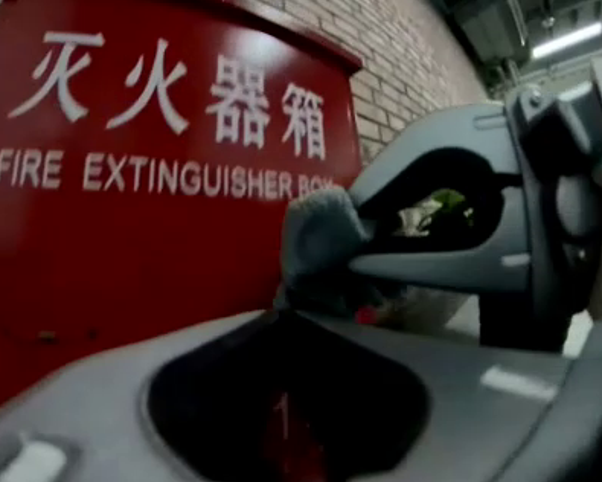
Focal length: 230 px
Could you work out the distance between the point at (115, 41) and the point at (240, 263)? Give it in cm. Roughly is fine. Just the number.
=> 17
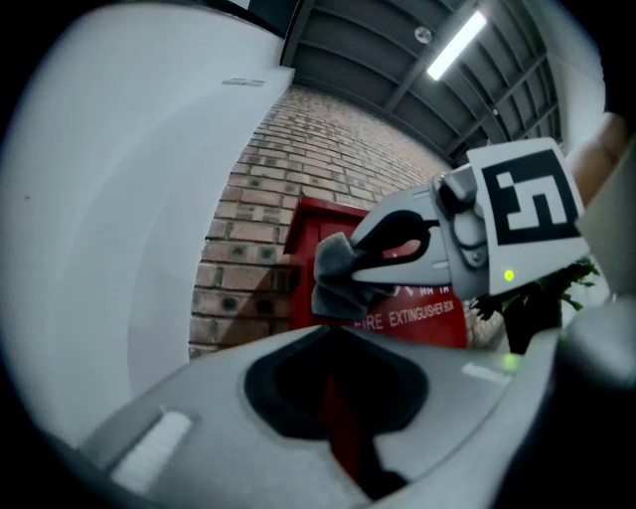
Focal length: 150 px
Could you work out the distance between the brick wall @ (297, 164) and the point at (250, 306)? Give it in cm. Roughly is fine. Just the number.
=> 51
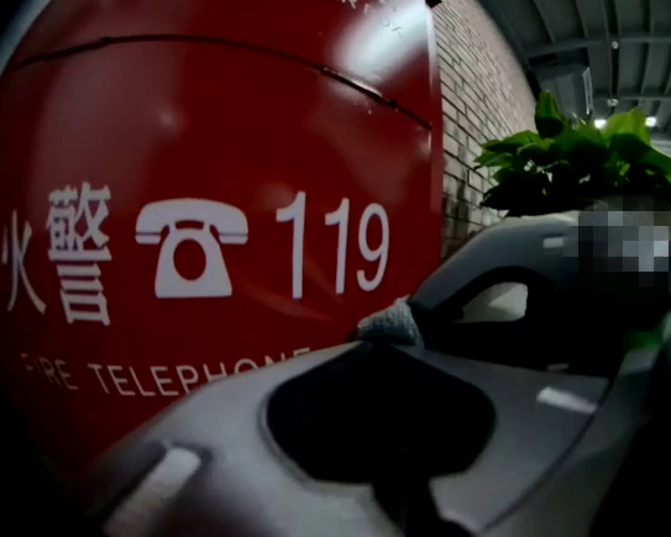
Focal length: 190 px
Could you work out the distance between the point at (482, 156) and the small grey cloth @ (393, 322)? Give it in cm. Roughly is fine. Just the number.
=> 58
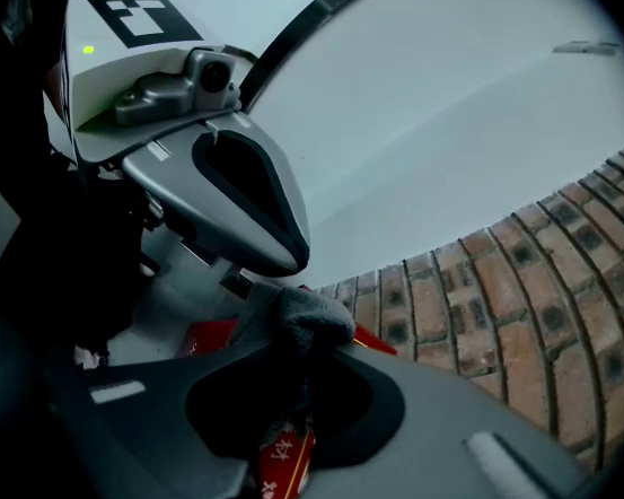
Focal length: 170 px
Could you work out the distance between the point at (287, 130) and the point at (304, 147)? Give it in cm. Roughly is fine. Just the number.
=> 6
